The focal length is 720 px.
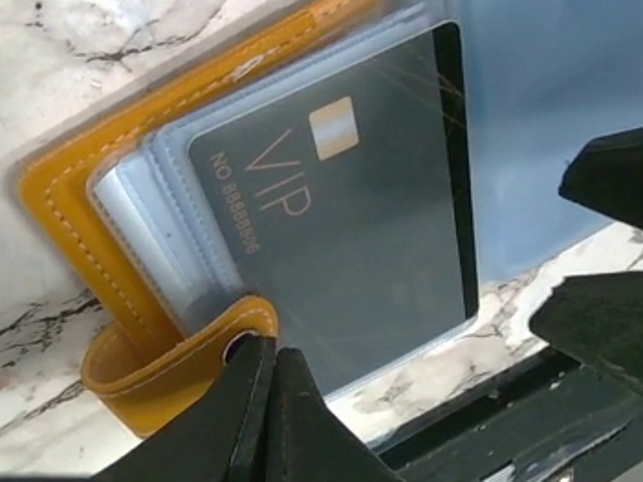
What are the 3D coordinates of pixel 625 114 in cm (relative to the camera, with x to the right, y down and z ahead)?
(7.3, -3.0, 17.6)

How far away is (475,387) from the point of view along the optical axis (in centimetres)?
24.7

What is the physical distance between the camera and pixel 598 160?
0.474ft

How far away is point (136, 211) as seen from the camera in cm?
12.5

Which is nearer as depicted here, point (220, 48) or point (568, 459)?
point (220, 48)

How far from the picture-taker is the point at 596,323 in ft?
0.381

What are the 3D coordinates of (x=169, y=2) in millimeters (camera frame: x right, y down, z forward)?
(-24, -38, 116)

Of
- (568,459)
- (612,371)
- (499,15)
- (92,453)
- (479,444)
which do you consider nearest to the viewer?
(612,371)

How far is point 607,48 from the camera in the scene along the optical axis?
162 mm

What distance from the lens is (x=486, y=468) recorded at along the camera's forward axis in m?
0.290

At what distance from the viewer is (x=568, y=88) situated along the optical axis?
0.533 feet

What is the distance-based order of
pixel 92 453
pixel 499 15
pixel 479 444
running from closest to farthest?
pixel 499 15 < pixel 92 453 < pixel 479 444

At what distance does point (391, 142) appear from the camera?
14.0cm

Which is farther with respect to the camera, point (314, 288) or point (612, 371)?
point (314, 288)

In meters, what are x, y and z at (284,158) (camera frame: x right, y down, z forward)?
(-0.007, -0.015, 0.132)

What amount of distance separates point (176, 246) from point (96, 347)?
0.029 meters

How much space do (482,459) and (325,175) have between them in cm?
18.7

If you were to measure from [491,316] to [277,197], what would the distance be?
0.361 ft

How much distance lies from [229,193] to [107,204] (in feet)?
0.071

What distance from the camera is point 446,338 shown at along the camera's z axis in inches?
7.51

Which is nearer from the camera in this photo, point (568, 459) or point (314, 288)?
point (314, 288)

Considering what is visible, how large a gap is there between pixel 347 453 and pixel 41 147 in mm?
72

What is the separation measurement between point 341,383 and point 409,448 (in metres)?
0.090
